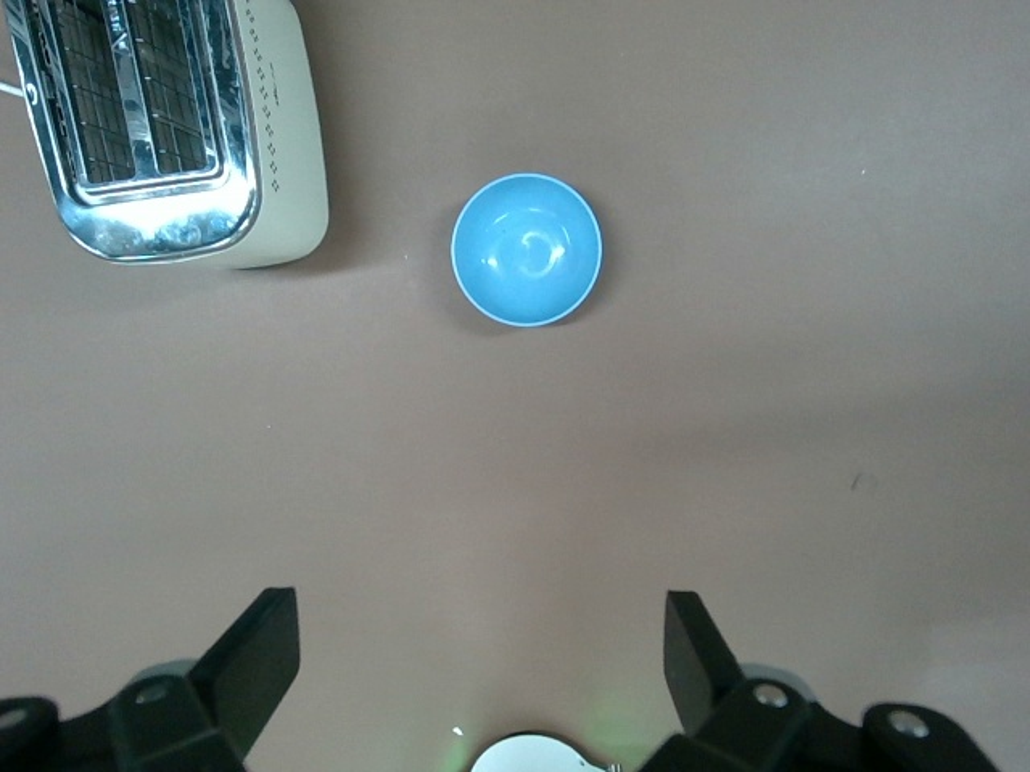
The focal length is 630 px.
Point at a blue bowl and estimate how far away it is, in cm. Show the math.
Position in the image: (527, 234)
Endpoints: (527, 174), (527, 325)
Size in pixels = 325 − 174 = 151 px
Physical size ≈ 13.7 cm
Distance from the camera = focal length × physical size / size in pixels = 630 × 13.7 / 151 = 57.2 cm
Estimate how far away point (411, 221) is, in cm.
61.0
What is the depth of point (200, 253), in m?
0.451
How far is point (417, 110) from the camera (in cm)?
59.2
